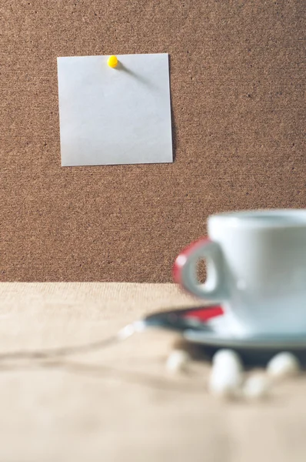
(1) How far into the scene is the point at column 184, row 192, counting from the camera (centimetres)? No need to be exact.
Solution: 63 centimetres
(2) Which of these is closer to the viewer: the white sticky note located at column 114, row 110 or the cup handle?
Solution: the cup handle
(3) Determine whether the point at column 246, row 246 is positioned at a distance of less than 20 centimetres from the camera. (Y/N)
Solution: N
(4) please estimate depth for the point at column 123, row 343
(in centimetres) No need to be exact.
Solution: 40 centimetres
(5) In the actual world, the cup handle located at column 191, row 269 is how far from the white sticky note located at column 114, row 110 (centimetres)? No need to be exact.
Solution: 27 centimetres
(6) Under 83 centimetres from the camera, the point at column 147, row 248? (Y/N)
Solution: Y
